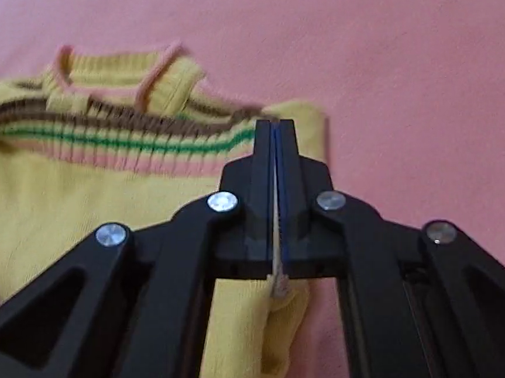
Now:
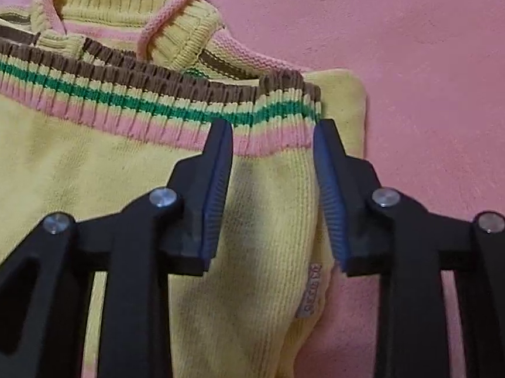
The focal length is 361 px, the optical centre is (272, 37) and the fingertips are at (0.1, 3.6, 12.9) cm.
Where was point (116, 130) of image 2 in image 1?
[125, 167]
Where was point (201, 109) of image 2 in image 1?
[190, 142]
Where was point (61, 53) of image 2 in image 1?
[70, 110]
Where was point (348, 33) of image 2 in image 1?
[309, 68]
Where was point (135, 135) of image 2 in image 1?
[140, 169]
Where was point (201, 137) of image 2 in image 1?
[191, 165]
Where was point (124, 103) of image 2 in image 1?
[129, 145]
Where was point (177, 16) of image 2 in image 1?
[165, 72]
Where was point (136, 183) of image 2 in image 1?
[144, 207]
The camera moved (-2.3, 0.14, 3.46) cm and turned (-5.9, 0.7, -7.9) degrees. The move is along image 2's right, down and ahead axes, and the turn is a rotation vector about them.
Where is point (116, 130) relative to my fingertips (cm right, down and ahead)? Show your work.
In image 1: (125, 167)
Lens distortion: too large to triangulate
Depth by eye ≈ 16.1 cm
Right of the camera ≈ -7.6 cm
Down from the camera ≈ 4.6 cm
From the fingertips = (right, down, depth) − fingertips = (-7.6, 4.6, 16.1) − (0.1, 3.6, 12.9) = (-7.7, 1.0, 3.2) cm
Would the fingertips close on that exact spot? no
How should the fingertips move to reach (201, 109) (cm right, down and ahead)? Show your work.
In image 1: (190, 142)
Lens distortion: too large to triangulate
Depth by eye ≈ 16.1 cm
Right of the camera ≈ -3.3 cm
Down from the camera ≈ 3.3 cm
From the fingertips = (right, down, depth) − fingertips = (-3.3, 3.3, 16.1) − (0.1, 3.6, 12.9) = (-3.4, -0.3, 3.2) cm
Would the fingertips close on that exact spot? no
